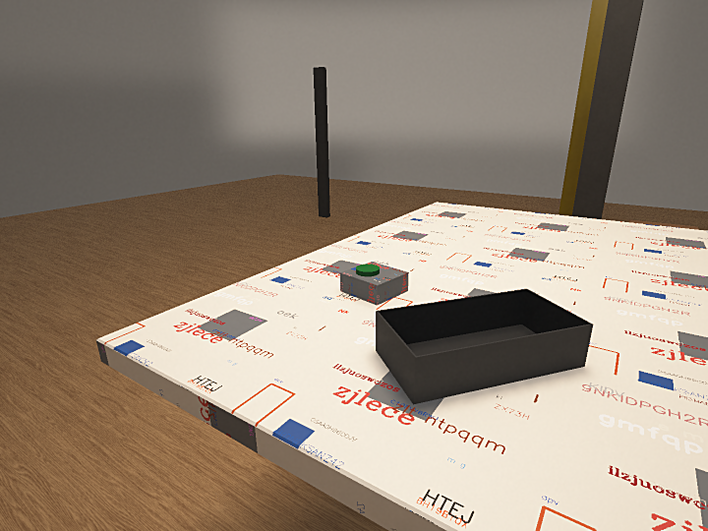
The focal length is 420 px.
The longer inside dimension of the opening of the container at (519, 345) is 17.1cm.
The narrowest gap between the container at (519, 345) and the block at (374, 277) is 9.9cm.
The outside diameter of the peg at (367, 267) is 3.1cm.
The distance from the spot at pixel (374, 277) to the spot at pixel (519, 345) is 21.8cm.
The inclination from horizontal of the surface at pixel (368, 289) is 90 degrees.
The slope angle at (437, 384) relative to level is 90 degrees.
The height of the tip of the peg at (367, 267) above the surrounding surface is 0.6cm.
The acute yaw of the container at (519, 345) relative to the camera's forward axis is 73 degrees.
